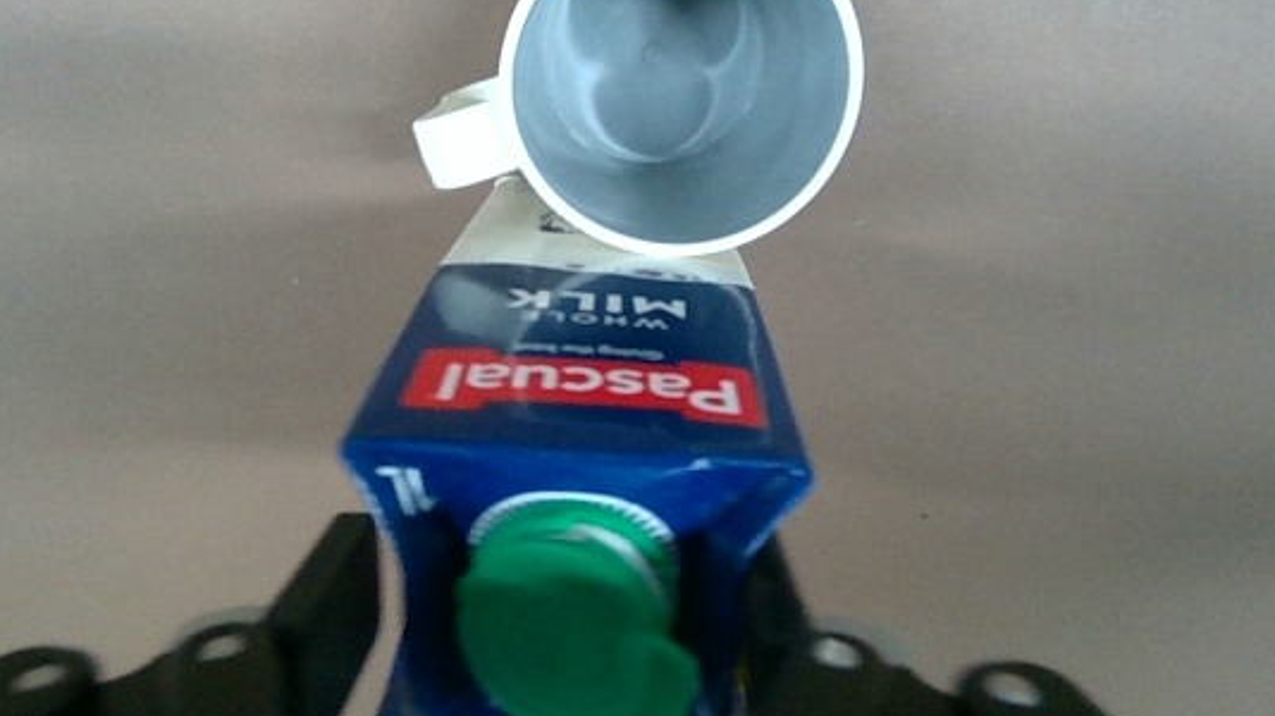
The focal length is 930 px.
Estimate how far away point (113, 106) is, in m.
0.299
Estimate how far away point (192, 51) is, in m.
0.295
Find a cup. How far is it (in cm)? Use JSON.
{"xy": [676, 91], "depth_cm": 29.8}
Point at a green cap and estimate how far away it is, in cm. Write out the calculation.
Position in the image: (564, 597)
Opposite edges: (457, 627), (669, 627)
Size in the image = 669 - 457 = 212 px
Real size ~ 3.0 cm
Distance = focal length * real size / size in the image = 930 * 3.0 / 212 = 13.2 cm
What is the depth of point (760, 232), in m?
0.211
